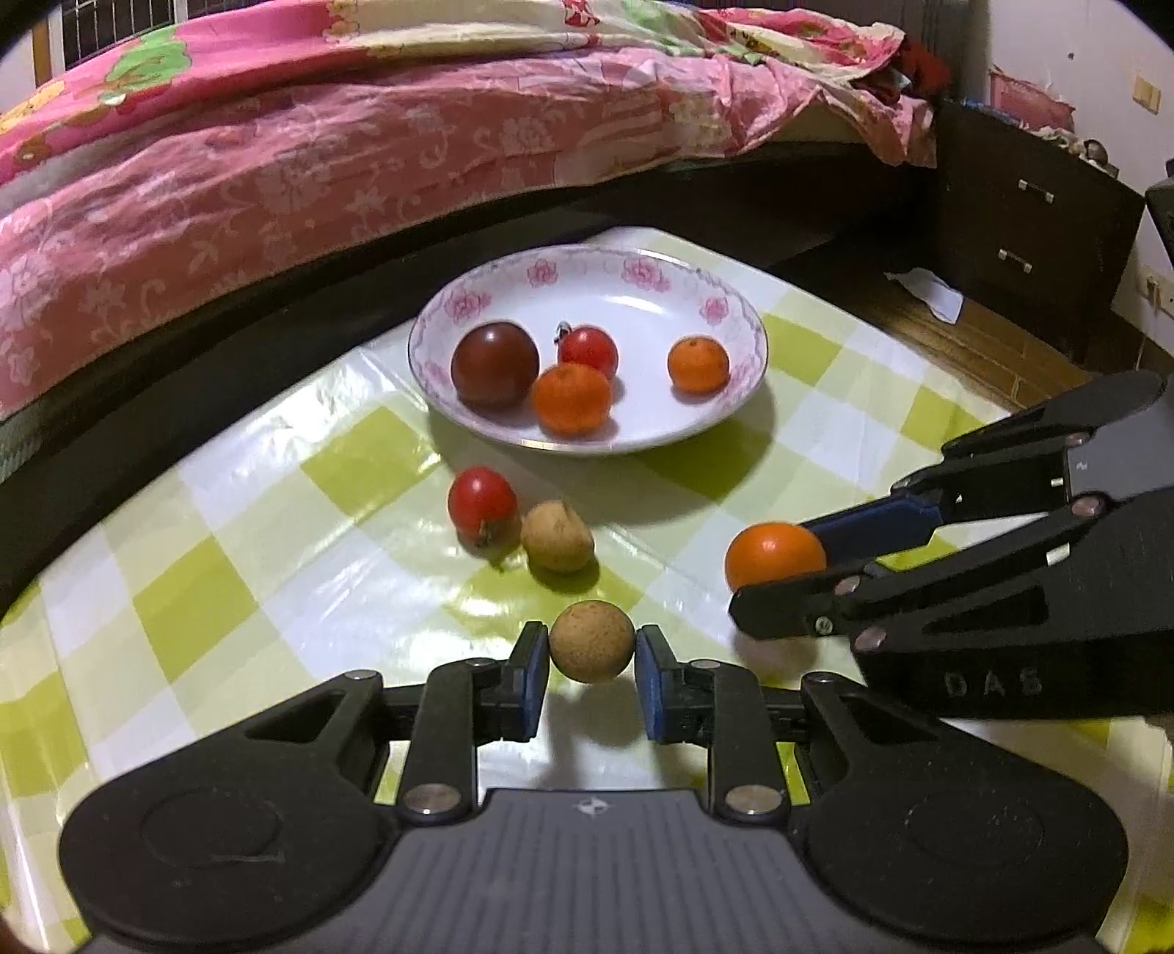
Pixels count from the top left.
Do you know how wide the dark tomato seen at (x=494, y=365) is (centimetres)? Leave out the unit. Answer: 4.3
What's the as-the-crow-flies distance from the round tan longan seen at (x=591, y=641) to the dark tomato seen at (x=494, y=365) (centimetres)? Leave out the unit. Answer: 14.6
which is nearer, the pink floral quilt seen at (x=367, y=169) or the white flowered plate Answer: pink floral quilt
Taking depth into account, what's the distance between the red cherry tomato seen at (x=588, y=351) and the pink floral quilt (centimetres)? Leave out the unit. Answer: 17.8
